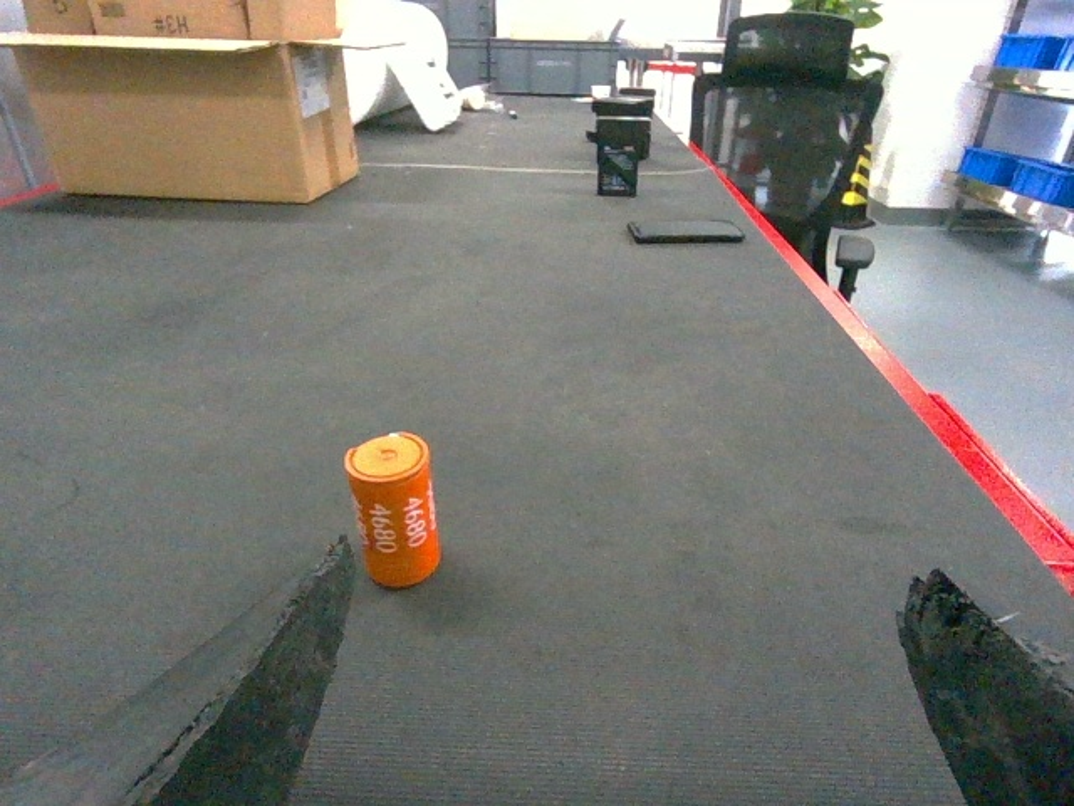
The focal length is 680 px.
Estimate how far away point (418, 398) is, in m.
0.588
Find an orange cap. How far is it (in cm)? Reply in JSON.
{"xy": [395, 509], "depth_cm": 36.0}
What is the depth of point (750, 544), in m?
0.432
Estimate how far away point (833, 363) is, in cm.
67.1
